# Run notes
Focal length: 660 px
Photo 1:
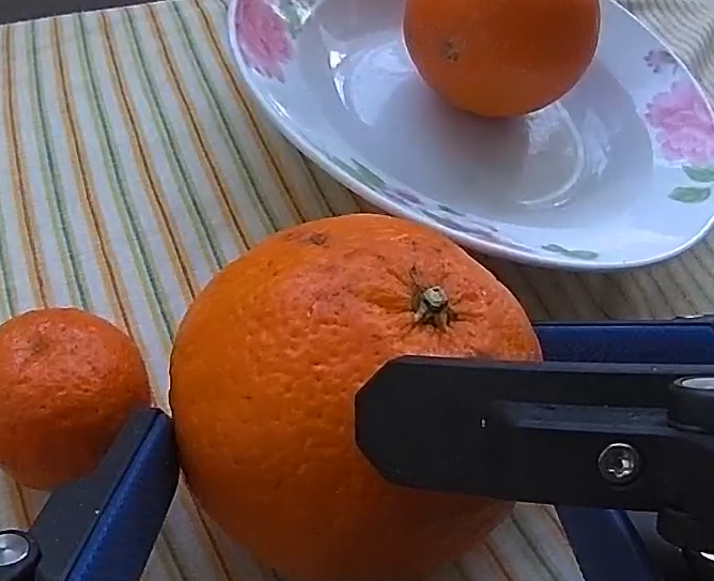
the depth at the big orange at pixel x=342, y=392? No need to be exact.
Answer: Approximately 99 millimetres
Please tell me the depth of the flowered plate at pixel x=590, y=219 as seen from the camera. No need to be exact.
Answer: Approximately 197 millimetres
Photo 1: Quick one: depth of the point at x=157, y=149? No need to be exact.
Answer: Approximately 191 millimetres
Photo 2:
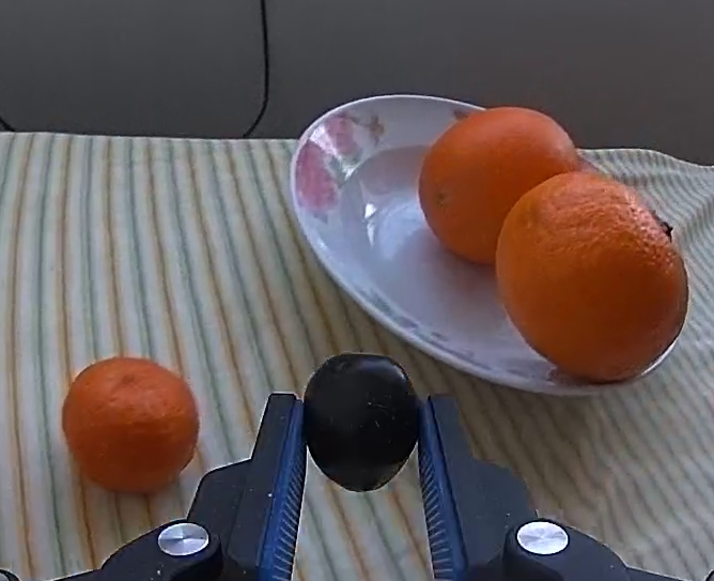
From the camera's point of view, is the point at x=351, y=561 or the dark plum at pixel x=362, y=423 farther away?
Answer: The point at x=351, y=561
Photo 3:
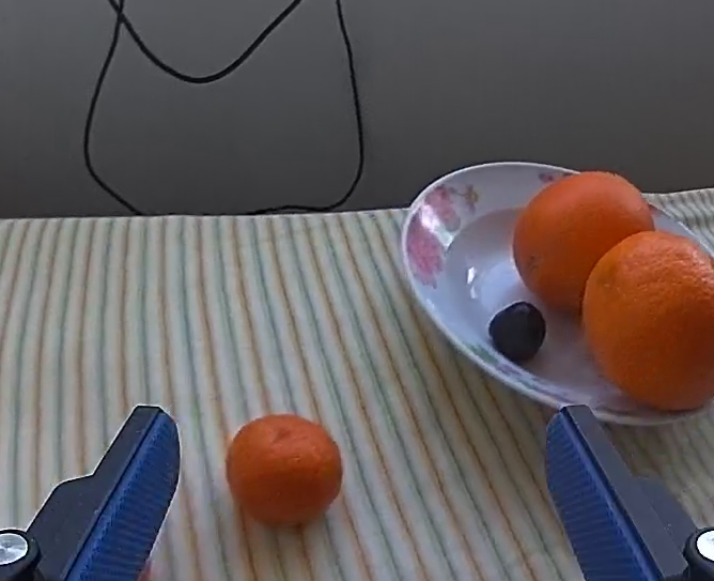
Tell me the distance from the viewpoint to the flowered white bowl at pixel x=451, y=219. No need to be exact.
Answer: Approximately 329 millimetres
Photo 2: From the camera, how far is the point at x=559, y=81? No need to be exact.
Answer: Approximately 605 millimetres
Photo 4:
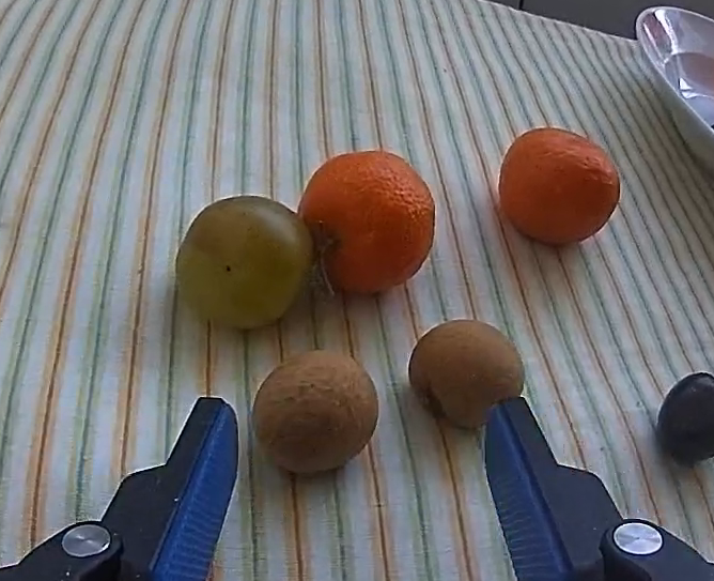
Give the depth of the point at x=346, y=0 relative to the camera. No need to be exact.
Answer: Approximately 277 millimetres
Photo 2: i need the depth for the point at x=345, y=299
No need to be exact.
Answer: Approximately 258 millimetres
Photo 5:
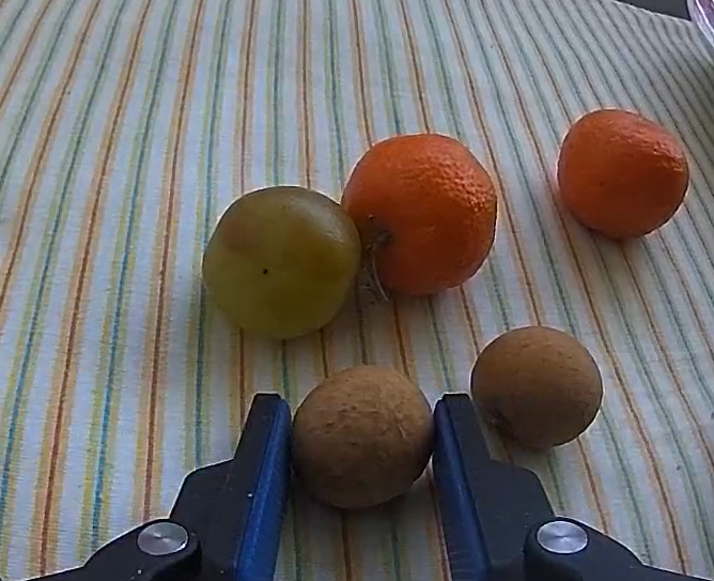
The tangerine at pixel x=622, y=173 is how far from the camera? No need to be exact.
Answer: Approximately 167 millimetres
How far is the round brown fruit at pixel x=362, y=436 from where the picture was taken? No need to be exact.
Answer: Approximately 111 millimetres
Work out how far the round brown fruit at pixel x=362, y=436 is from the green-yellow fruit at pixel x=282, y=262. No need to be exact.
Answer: Approximately 39 millimetres
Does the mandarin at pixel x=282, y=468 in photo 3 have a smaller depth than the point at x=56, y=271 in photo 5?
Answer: No
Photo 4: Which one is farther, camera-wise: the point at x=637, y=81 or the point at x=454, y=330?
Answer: The point at x=637, y=81
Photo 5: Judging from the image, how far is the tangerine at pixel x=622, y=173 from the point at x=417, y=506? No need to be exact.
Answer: Approximately 105 millimetres
